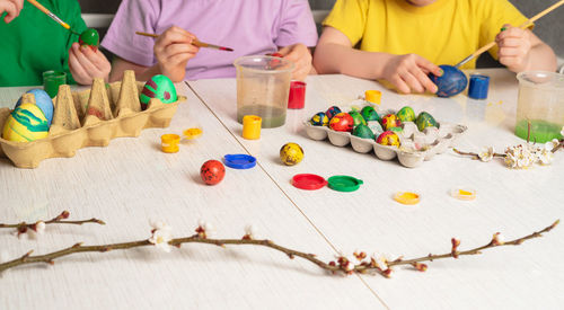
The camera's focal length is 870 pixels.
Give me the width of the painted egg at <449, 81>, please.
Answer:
4.4 centimetres.
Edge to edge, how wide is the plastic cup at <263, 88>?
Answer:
6.7 centimetres.
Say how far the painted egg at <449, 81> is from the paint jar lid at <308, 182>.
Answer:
38.6 centimetres.
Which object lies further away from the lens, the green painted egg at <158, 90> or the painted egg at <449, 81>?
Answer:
The painted egg.
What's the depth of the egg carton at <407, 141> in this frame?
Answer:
102.1 centimetres.
